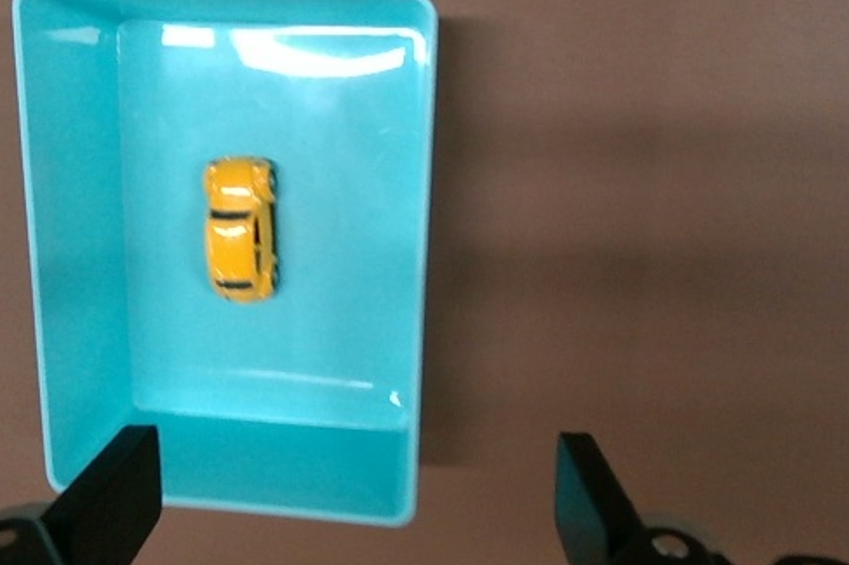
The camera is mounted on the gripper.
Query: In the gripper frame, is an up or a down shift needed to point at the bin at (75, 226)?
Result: up
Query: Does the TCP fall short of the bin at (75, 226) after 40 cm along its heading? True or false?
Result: false
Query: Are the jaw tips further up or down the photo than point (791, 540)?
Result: up
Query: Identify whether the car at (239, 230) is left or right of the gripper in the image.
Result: left
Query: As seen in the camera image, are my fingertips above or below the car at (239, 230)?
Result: below
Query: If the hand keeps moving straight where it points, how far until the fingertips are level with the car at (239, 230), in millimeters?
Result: roughly 302 mm
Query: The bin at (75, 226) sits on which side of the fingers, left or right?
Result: left
